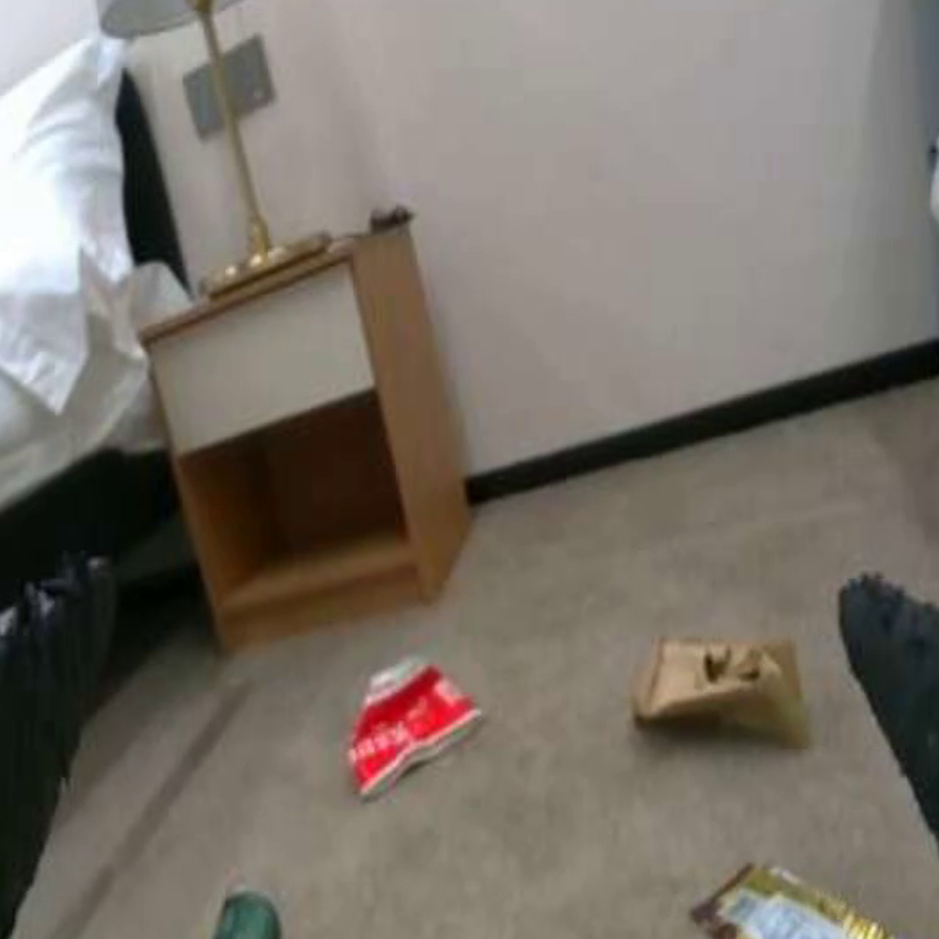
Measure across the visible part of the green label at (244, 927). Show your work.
Physical size: about 5.5 cm
Endpoints: (218, 920), (279, 938)
Size in the image = sqrt((279 - 218)^2 + (938 - 920)^2) = 64 px
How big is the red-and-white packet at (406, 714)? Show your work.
Physical size: about 14.6 cm
Endpoints: (348, 753), (453, 684)
Size in the image = sqrt((453 - 348)^2 + (753 - 684)^2) = 126 px
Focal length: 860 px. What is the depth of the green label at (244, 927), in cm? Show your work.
Depth = focal length * physical size / size in the image = 860 * 5.5 / 64 = 73.9 cm
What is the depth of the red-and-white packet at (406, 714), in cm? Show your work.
Depth = focal length * physical size / size in the image = 860 * 14.6 / 126 = 99.7 cm
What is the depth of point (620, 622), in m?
1.120
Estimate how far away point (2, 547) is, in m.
1.221
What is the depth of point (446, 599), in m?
1.388
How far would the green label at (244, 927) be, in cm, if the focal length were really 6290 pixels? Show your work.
Depth = focal length * physical size / size in the image = 6290 * 5.5 / 64 = 540.5 cm
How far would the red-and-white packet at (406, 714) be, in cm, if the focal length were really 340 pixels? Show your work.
Depth = focal length * physical size / size in the image = 340 * 14.6 / 126 = 39.4 cm
